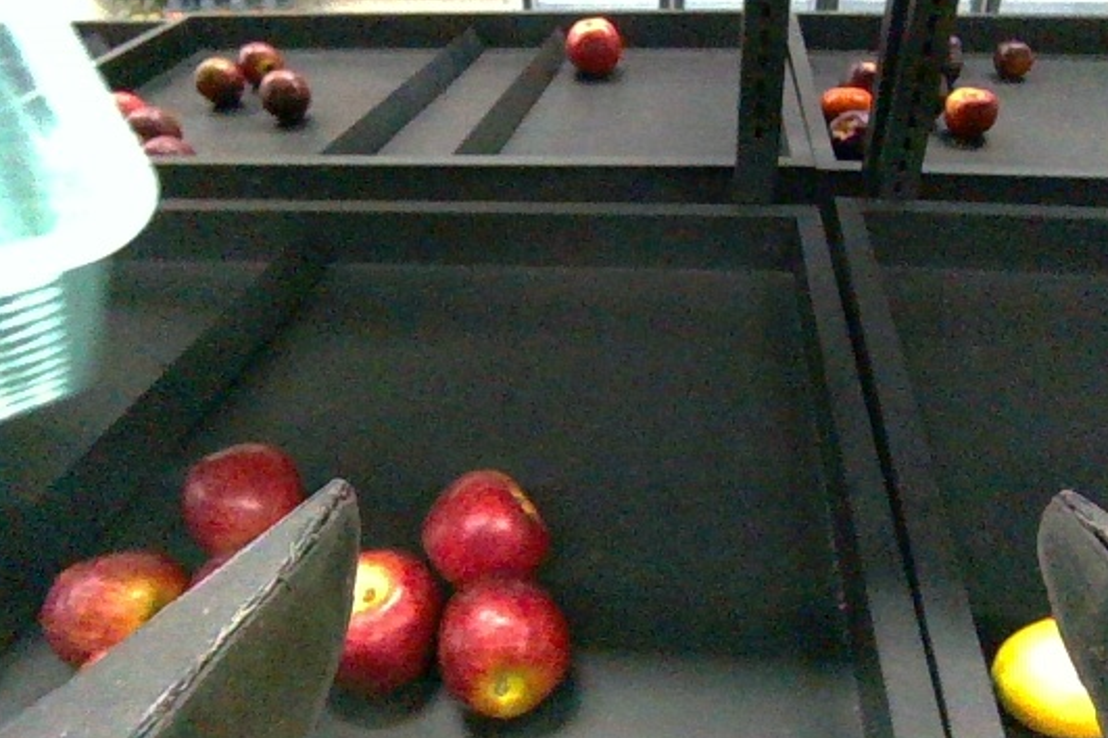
width of the red apple at (x=501, y=628) in scene: 7.6 centimetres
